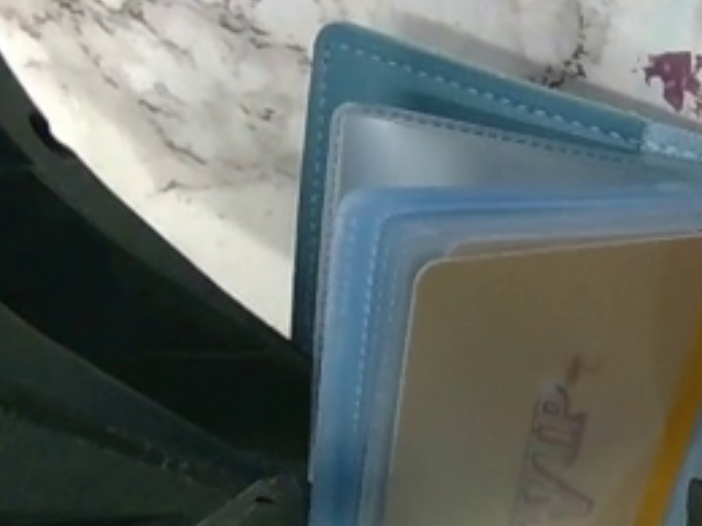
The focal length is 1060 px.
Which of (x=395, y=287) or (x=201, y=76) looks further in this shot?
(x=201, y=76)

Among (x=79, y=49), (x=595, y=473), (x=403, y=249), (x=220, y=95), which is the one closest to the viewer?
(x=403, y=249)

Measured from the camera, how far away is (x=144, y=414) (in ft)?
0.50

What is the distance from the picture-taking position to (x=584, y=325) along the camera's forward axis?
0.472ft

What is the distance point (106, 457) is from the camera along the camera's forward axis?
0.15 metres

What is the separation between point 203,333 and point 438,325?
61 millimetres

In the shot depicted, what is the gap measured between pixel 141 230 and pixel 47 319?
0.069 feet

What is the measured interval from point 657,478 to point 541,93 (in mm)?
65

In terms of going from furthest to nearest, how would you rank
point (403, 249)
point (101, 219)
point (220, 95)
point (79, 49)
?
point (79, 49)
point (220, 95)
point (101, 219)
point (403, 249)

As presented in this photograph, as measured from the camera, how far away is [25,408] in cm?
14.0

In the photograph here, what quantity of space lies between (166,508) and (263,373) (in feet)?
0.13

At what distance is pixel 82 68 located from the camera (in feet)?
1.02

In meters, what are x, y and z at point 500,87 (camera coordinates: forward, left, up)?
(0.175, -0.025, 0.029)

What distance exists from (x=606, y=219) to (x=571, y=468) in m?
0.04

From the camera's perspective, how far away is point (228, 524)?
0.414 feet

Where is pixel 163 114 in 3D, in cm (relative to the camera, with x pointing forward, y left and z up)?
(28.5, 4.6, 3.7)

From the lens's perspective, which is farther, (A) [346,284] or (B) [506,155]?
(B) [506,155]

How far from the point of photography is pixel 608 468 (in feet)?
0.52

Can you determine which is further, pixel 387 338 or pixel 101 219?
pixel 101 219

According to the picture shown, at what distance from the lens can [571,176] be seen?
0.16 metres

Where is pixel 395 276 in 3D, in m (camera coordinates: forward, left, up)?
(0.131, -0.006, -0.002)

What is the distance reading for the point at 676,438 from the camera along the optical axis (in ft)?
0.53

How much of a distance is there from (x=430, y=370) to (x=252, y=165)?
0.432 feet
